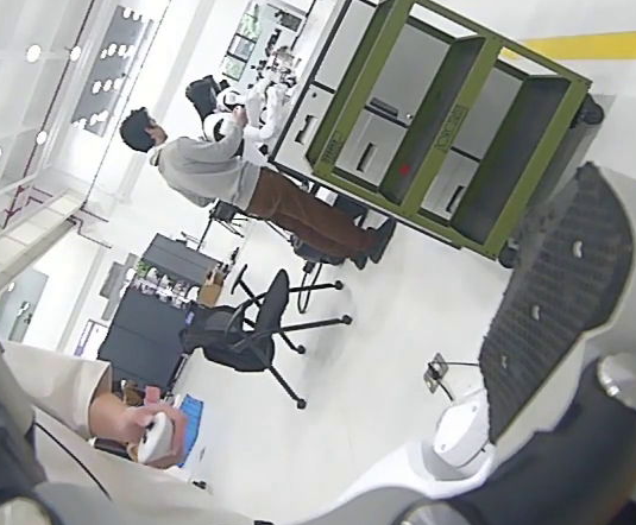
closer to camera (the spot at 366,354 vs the spot at 465,383): the spot at 465,383
more distant of the spot at 83,57 / the spot at 536,6: the spot at 83,57
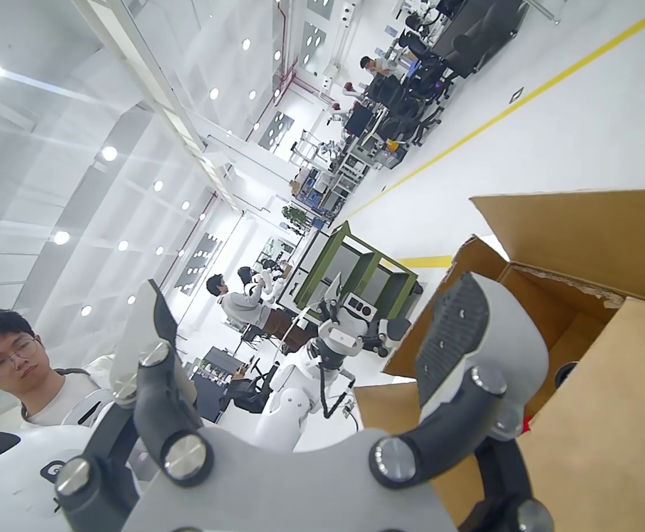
closer to camera (the spot at 405,232 vs the spot at 285,404): the spot at 285,404
more distant of the spot at 200,258 / the spot at 454,135: the spot at 200,258
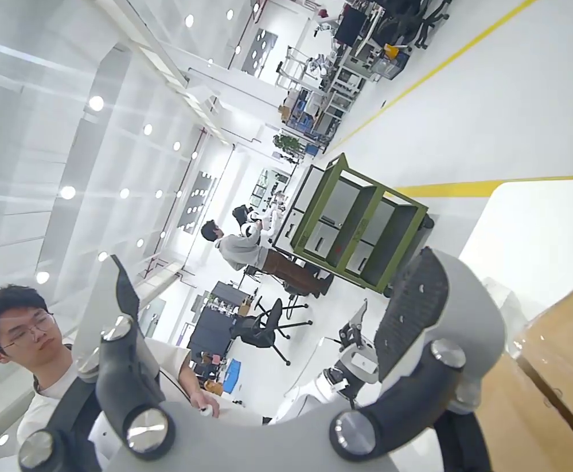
closer to camera (the spot at 459,82 vs the spot at 260,144): the spot at 459,82
more distant of the spot at 531,261 / the spot at 284,5: the spot at 284,5
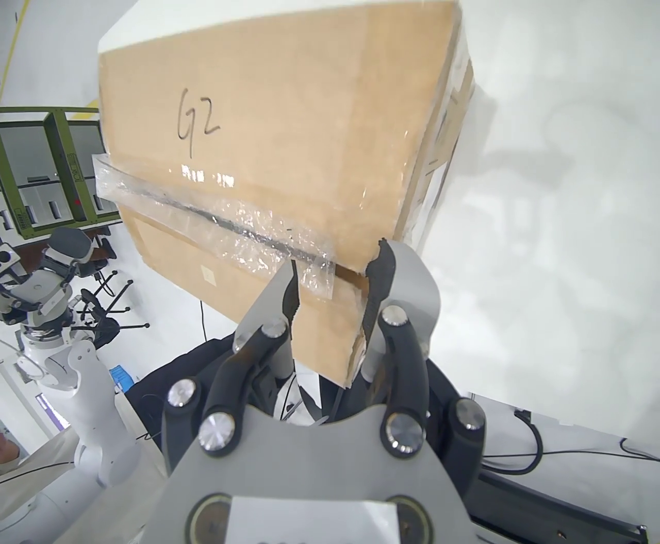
closer to camera (the spot at 448,322 vs the spot at 333,125): the spot at 333,125
more distant of the spot at 439,252 / the spot at 449,365: the spot at 449,365
